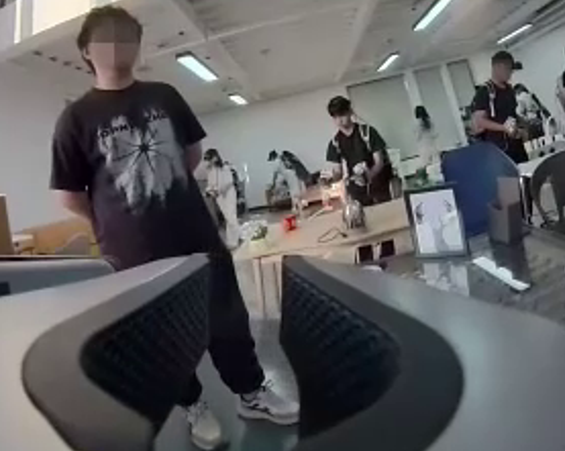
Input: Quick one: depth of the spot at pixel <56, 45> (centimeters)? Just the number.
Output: 239.0
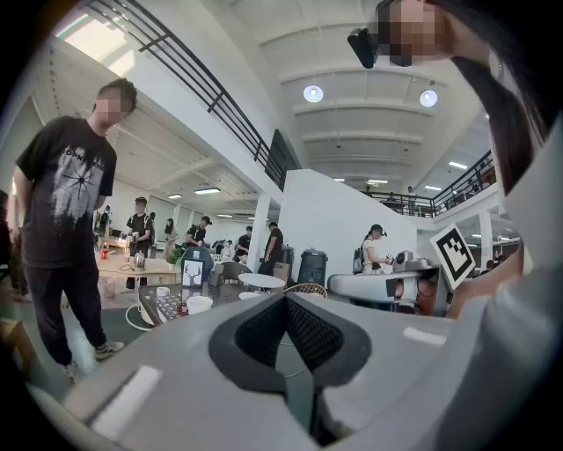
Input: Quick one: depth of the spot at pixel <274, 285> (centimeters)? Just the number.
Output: 117.9
